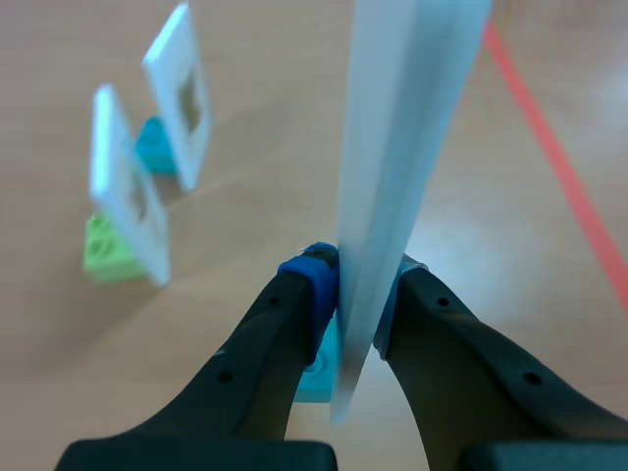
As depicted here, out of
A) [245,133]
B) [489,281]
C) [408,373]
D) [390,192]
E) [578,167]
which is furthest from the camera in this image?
[578,167]

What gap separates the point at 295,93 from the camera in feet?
0.975

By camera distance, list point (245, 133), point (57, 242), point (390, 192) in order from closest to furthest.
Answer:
point (390, 192), point (57, 242), point (245, 133)

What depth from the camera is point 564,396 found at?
60 millimetres

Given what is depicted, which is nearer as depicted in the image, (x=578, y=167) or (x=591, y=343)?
(x=591, y=343)

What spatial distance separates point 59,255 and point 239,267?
0.096m

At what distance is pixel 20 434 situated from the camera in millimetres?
161

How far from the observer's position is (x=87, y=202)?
0.734 ft

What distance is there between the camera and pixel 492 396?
0.214 feet

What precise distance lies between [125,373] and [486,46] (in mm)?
405

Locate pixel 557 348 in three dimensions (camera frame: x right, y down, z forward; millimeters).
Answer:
(134, 59, 213)

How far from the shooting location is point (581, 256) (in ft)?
0.819

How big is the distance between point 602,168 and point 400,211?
31.8 centimetres

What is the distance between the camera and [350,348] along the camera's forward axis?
4.11 inches

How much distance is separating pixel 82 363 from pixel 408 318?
0.524 feet

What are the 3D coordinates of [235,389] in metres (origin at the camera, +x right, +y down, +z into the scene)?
(-0.013, 0.024, 0.064)

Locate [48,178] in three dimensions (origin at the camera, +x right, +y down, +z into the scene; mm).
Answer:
(-161, -39, 229)

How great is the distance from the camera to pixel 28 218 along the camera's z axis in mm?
214

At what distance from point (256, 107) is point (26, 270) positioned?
0.582ft

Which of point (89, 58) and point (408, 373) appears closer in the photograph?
point (408, 373)

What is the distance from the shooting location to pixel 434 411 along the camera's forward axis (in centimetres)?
8.6

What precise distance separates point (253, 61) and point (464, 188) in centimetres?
19.5
